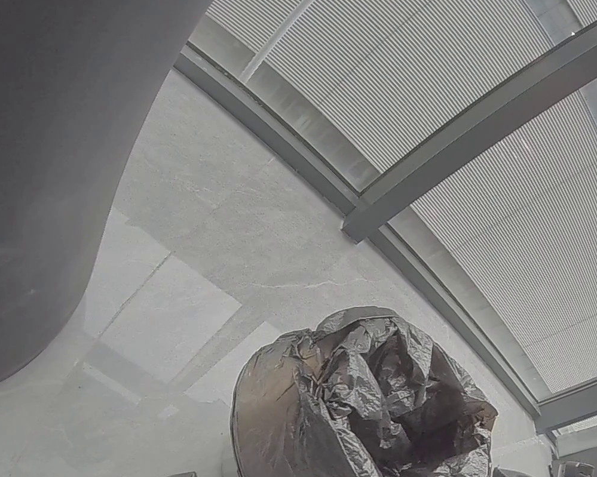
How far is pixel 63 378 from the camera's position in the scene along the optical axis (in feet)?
0.879

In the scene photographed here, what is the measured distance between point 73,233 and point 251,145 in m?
0.659

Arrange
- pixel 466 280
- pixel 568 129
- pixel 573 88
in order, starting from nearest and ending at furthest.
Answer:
1. pixel 573 88
2. pixel 568 129
3. pixel 466 280

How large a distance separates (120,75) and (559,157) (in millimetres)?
994

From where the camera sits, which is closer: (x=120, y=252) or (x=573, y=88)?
(x=120, y=252)

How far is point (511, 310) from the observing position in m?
0.979

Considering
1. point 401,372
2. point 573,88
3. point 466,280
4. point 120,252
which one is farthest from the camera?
point 466,280

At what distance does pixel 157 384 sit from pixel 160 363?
2.7 cm

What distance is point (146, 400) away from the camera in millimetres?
307

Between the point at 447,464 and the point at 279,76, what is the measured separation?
37.05 inches

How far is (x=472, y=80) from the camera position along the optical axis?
2.339ft

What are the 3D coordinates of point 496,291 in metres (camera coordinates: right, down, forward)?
(0.711, 0.162, 0.963)

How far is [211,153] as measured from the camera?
681 mm

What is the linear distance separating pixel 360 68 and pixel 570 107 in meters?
0.560

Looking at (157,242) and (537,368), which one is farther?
(537,368)

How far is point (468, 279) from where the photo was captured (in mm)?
980

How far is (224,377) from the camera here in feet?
1.267

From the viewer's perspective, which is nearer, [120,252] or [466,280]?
[120,252]

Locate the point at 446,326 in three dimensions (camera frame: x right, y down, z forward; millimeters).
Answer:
(496, 281, 927)

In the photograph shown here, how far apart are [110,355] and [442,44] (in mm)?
926

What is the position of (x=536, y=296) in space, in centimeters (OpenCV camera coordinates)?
(87.1, 16.9, 92.3)

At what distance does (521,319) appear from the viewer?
984 millimetres

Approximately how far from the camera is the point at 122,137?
0.188 metres
